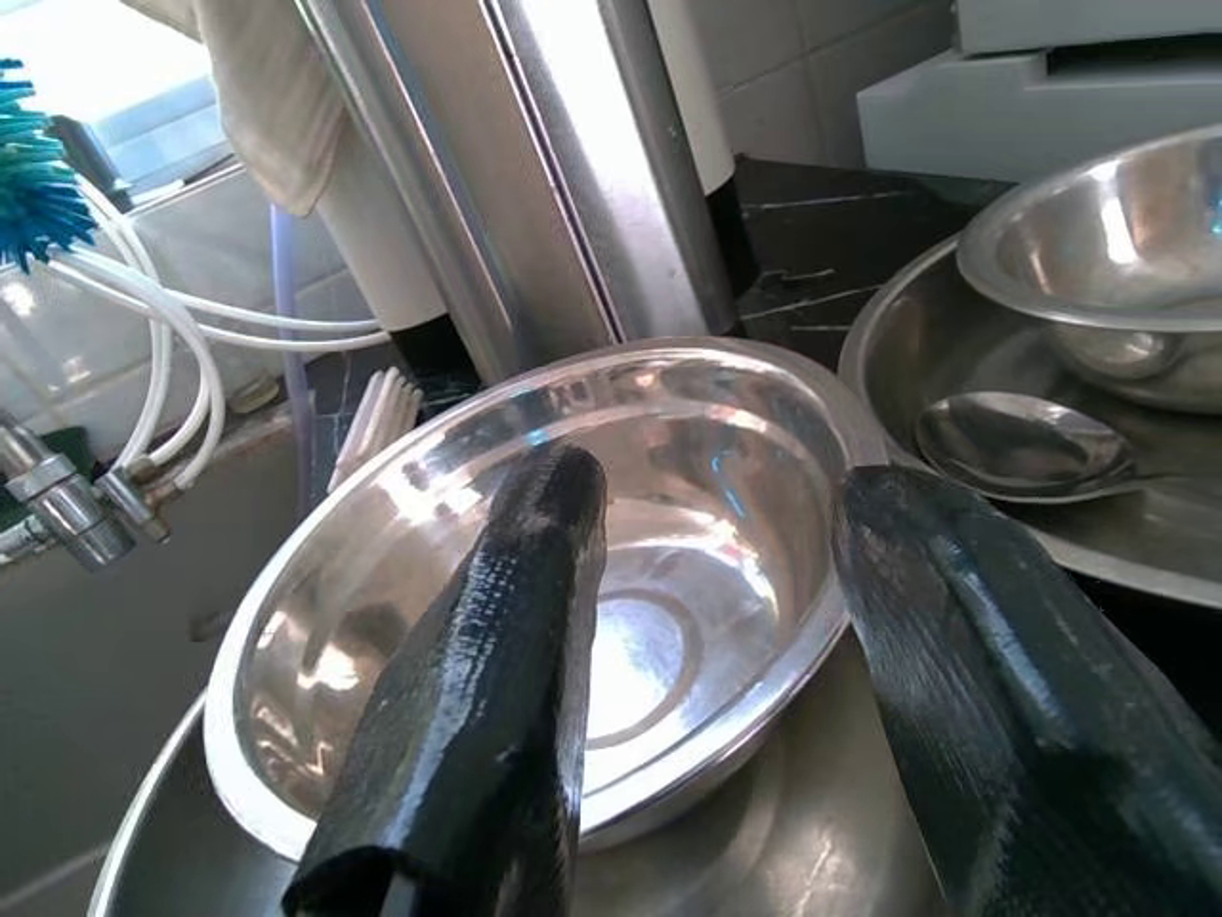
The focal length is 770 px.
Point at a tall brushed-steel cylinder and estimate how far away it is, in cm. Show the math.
Location: (524, 125)
Edge pixels: (403, 197), (679, 116)
Span in the image = sqrt((679 - 403)^2 + (197 - 116)^2) = 288 px
Real span ≈ 10.2 cm
Distance = focal length * real span / span in the image = 770 * 10.2 / 288 = 27.3 cm
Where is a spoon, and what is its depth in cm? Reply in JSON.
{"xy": [1016, 447], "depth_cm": 18.9}
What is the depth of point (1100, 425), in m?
0.18
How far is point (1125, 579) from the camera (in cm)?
12.4
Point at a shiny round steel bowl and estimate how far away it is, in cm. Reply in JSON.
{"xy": [722, 440], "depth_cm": 19.1}
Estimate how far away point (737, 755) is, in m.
0.12
